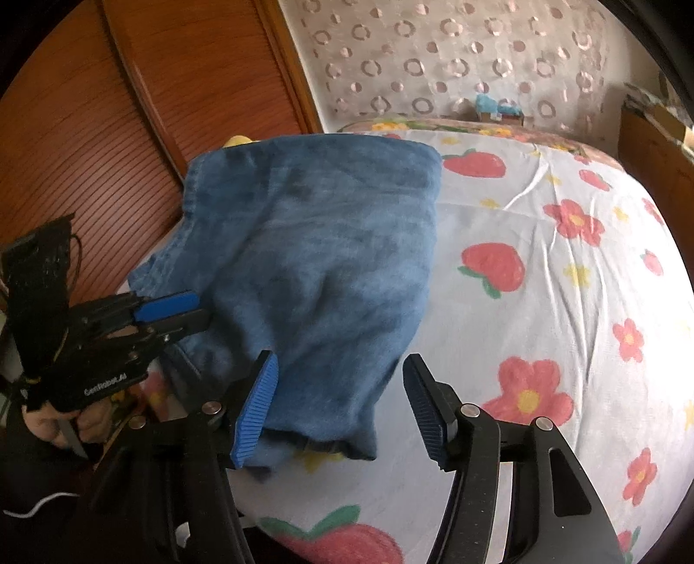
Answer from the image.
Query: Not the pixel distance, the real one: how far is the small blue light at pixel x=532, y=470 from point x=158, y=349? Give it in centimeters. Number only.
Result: Not visible.
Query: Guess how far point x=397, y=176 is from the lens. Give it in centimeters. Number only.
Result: 19.7
